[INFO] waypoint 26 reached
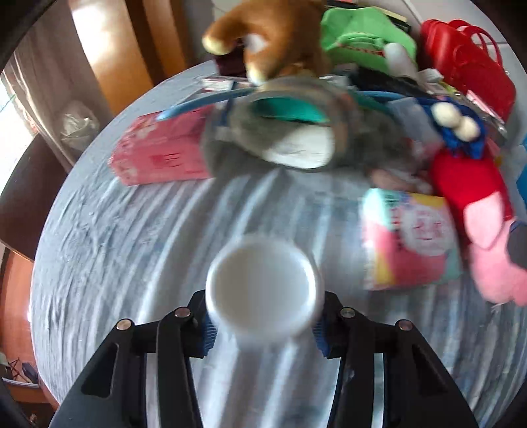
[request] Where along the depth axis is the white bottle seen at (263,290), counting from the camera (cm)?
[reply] 8.2 cm
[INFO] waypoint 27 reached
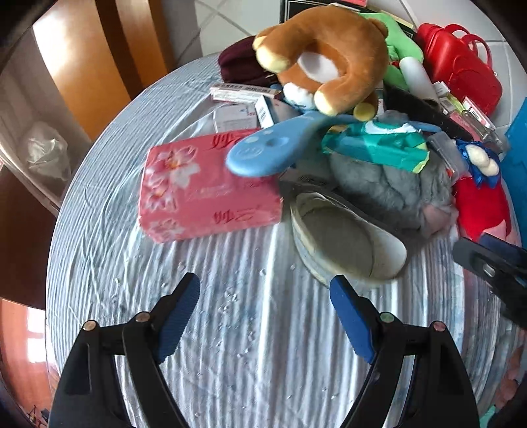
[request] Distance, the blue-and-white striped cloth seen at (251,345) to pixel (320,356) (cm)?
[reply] 6.0 cm
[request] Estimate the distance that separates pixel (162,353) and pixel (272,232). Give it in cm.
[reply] 14.1 cm
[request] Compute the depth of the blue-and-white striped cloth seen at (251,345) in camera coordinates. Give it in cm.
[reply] 14.5 cm
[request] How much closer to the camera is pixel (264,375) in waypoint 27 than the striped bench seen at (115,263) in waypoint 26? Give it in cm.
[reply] 4.7 cm
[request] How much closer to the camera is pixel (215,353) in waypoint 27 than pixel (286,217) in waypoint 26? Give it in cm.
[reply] 5.4 cm
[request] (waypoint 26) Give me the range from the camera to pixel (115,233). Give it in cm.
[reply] 19.8 cm
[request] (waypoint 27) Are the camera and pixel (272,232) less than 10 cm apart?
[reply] no
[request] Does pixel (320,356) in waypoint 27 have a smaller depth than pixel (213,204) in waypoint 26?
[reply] yes
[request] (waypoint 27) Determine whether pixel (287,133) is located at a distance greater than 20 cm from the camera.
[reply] no
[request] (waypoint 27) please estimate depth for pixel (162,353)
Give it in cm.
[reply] 6.1 cm
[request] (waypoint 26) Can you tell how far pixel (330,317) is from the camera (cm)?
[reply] 7.8 cm
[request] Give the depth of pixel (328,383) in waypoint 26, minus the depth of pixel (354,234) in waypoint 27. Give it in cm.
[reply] -6.4 cm
